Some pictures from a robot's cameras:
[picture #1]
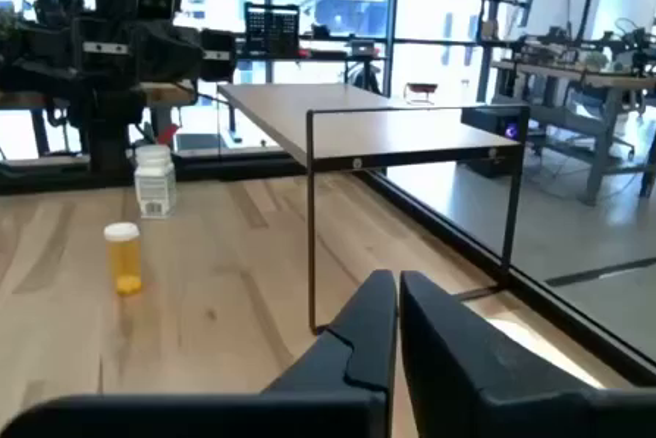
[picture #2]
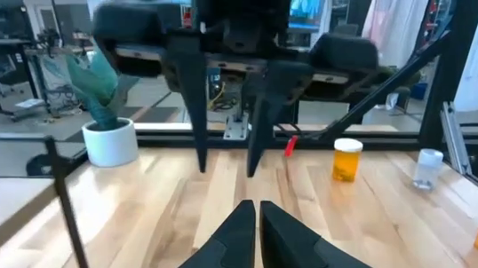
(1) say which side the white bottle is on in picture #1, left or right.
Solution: left
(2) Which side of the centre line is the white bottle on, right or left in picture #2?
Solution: right
